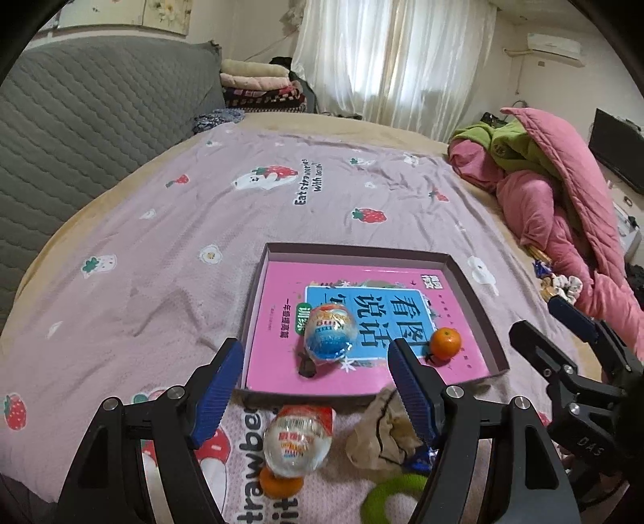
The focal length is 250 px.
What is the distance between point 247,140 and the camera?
775mm

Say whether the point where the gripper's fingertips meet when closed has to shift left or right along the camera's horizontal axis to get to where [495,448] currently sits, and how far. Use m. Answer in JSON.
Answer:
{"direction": "right", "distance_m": 0.064}

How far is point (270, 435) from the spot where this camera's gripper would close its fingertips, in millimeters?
99

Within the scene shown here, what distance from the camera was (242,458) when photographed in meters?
0.174

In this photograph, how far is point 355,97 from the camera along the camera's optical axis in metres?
2.139

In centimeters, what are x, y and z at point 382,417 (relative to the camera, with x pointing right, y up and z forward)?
(4.6, -10.0, 15.2)

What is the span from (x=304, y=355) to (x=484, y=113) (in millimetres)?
3512

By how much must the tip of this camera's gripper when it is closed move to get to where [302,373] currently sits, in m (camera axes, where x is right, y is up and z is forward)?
(-0.016, -0.065, 0.113)

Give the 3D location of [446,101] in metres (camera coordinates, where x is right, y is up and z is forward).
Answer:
(1.488, 2.027, 2.072)

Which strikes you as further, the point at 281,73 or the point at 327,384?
the point at 281,73

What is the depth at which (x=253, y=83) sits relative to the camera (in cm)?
133.0

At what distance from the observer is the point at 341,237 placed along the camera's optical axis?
435 mm

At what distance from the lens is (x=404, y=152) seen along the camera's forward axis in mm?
845

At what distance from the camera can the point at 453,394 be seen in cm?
7.1

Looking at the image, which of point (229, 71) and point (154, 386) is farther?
point (229, 71)

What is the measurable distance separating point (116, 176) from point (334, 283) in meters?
0.768

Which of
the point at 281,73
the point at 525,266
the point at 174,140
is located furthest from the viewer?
the point at 281,73

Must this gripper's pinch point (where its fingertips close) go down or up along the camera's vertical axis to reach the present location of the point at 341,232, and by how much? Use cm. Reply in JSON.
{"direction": "up", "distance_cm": 11.4}

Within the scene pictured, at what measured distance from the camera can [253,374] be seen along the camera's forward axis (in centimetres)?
23.5

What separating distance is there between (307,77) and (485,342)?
2705mm

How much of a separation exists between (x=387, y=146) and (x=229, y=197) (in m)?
0.802

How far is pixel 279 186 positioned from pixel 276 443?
20.24 inches

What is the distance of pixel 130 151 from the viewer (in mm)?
592

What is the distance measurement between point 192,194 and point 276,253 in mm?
278

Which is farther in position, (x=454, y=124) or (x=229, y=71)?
(x=454, y=124)

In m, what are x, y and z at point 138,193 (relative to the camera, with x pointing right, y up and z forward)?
(-0.452, 0.209, 0.480)

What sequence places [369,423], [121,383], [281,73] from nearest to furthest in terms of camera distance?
[369,423] < [121,383] < [281,73]
